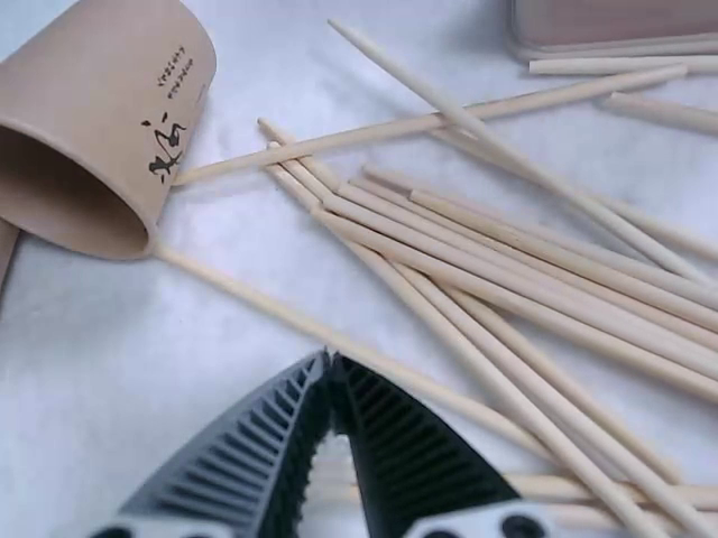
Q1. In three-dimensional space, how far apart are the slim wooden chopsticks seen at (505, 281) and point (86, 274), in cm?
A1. ~16.0cm

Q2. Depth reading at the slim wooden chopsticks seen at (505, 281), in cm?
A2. ~16.2cm

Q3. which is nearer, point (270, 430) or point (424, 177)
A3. point (270, 430)

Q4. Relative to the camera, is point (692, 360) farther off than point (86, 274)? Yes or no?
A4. no

